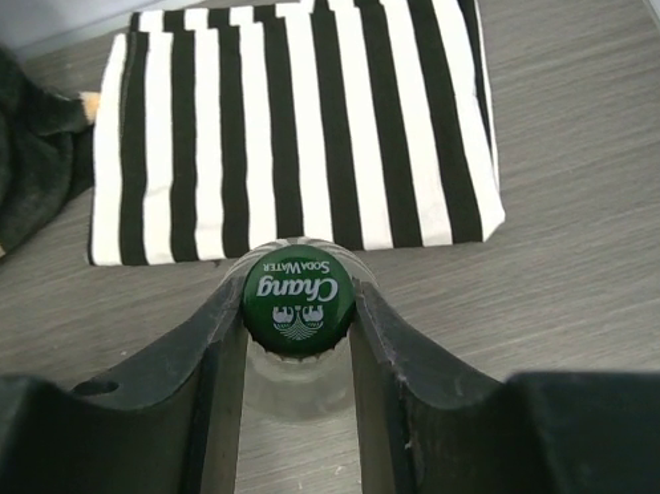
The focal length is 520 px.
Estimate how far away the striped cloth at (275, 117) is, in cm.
37.2
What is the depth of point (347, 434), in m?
0.33
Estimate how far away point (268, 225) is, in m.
0.36
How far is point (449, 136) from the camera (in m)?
0.35
